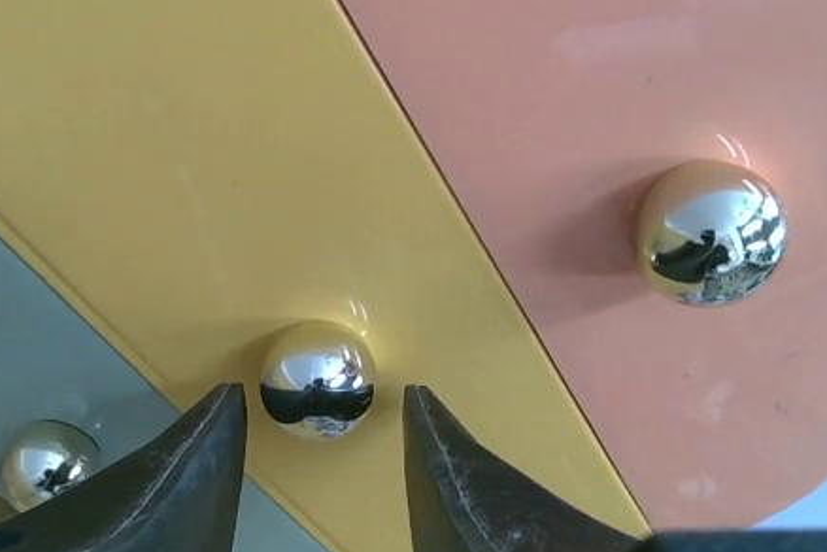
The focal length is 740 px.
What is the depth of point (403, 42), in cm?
10.6
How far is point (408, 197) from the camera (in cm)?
12.3
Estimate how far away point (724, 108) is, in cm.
10.7
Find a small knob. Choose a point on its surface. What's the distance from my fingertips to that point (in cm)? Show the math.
Where the fingertips would meet: pixel (322, 403), depth ≈ 14.9 cm
Small knob: pixel (712, 220), depth ≈ 11.0 cm
Ahead = object depth − fingertip depth = 11.0 − 14.9 = -3.9 cm
Right of the fingertips ≈ 6.0 cm
Down from the fingertips ≈ -3.2 cm
Distance = √(ahead² + right² + down²) = √((-3.9)² + 6.0² + (-3.2)²) = 7.8 cm
